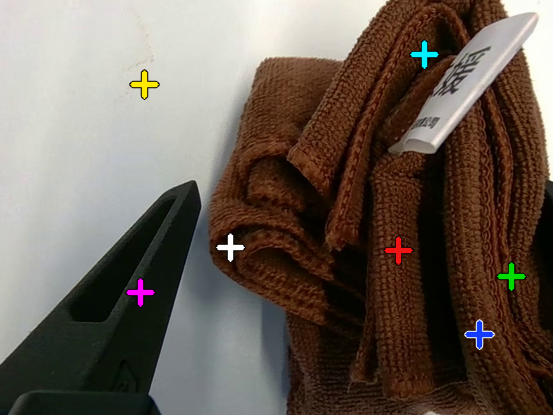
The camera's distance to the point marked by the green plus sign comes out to 8.9cm.
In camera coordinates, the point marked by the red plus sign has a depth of 9.0cm.
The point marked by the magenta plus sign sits 8.9cm from the camera.
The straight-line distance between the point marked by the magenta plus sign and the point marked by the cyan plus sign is 8.5cm.
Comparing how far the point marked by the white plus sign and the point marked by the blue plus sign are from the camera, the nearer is the point marked by the blue plus sign.
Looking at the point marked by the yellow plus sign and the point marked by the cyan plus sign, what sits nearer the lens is the point marked by the cyan plus sign.
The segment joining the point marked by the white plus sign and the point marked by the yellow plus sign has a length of 7.4cm.
